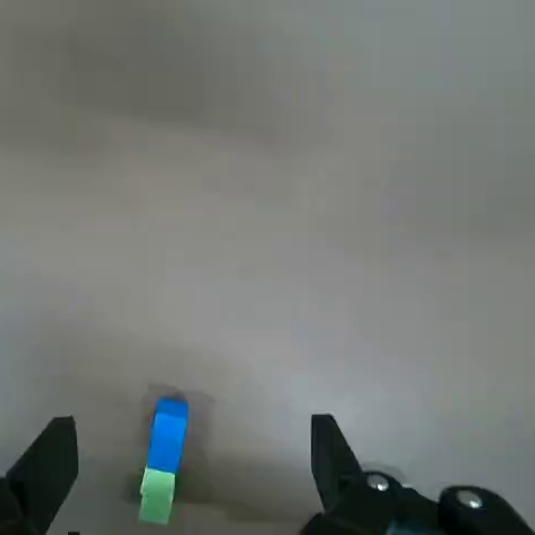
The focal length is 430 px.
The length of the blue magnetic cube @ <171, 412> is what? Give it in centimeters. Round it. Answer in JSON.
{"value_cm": 4}
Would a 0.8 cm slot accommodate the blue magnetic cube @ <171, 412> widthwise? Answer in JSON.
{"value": false}
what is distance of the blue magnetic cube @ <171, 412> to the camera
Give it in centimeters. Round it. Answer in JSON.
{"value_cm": 26}
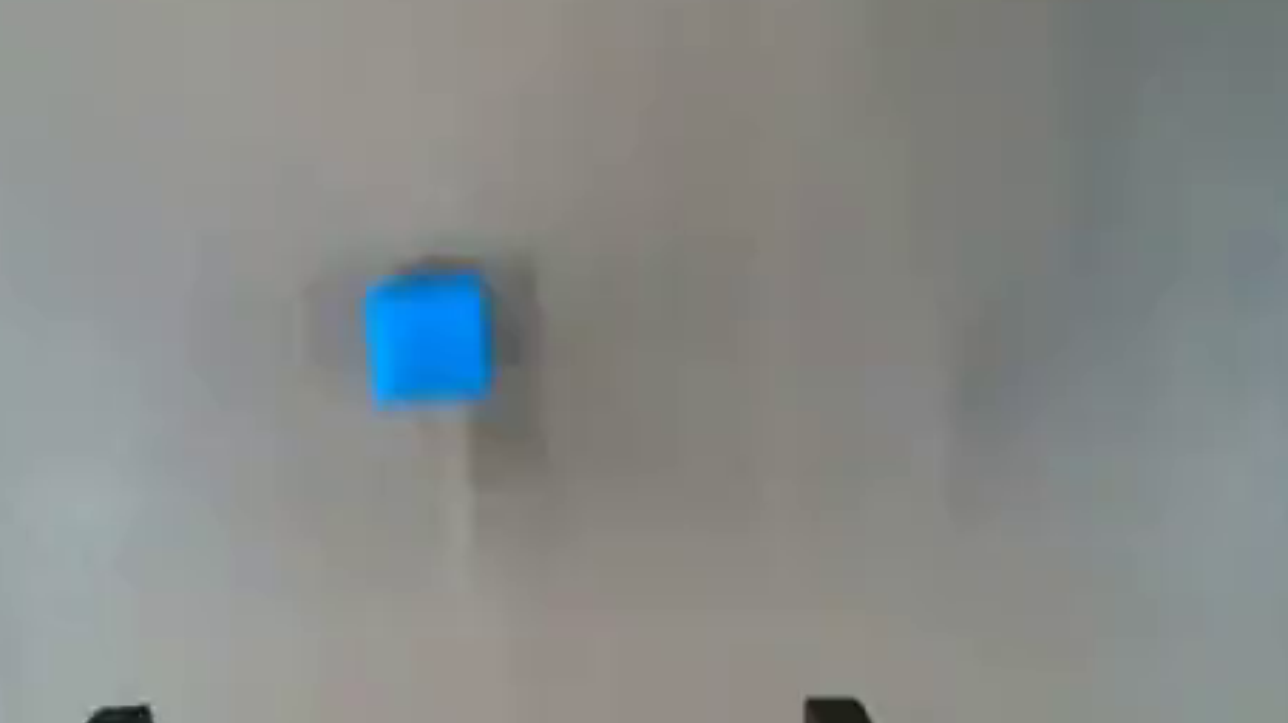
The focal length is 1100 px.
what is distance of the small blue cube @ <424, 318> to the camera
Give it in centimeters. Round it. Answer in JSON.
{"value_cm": 20}
